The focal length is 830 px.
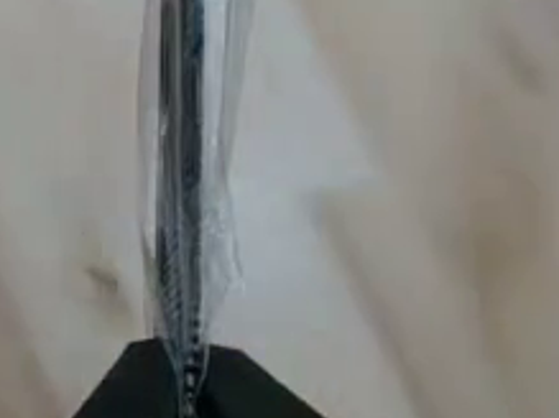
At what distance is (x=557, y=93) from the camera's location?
229 mm

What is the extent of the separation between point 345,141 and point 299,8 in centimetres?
3.7

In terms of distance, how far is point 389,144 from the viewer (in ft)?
0.713

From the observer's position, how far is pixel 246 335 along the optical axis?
20.0 cm

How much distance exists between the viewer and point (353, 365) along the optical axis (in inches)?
8.04

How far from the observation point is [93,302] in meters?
0.194

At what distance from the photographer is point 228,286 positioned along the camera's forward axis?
7.93 inches

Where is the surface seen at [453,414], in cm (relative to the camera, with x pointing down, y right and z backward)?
(4.9, 3.9, -20.7)

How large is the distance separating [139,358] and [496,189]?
0.143 metres

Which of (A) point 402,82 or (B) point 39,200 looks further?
(A) point 402,82

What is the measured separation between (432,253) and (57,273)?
9.1 centimetres

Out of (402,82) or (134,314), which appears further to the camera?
(402,82)

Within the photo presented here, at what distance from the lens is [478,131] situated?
223 mm

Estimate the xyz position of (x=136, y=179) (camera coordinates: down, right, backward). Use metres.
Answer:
(-0.007, -0.035, -0.202)

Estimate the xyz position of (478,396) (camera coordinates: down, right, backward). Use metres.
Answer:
(0.045, 0.046, -0.209)

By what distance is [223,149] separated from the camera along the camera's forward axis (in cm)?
20.8

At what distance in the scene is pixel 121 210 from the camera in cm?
20.0

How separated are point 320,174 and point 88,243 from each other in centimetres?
6.0

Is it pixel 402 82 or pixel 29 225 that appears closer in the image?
pixel 29 225

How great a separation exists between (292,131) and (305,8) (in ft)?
0.108
